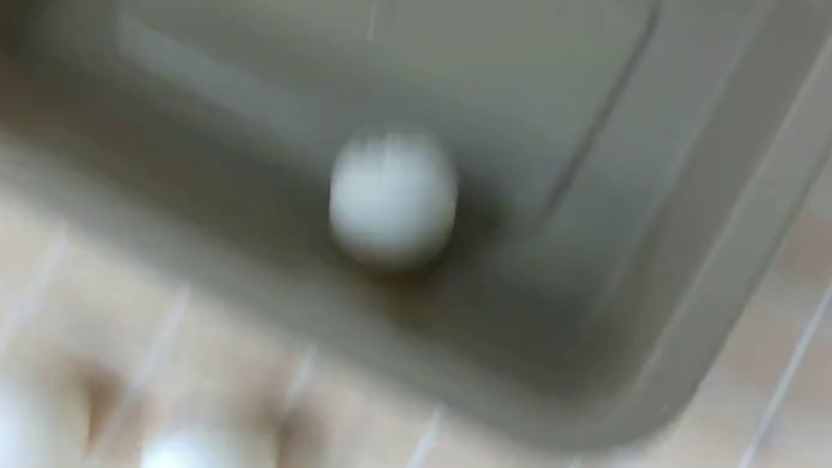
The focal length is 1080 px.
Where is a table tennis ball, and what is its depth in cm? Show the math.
Position in the image: (391, 176)
Endpoints: (330, 201), (456, 201)
Span in pixels = 456 - 330 = 126 px
Real span ≈ 3.8 cm
Depth = focal length × real span / span in pixels = 1080 × 3.8 / 126 = 32.6 cm
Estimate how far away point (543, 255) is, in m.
0.35
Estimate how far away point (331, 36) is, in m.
0.36
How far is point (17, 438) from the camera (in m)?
0.32
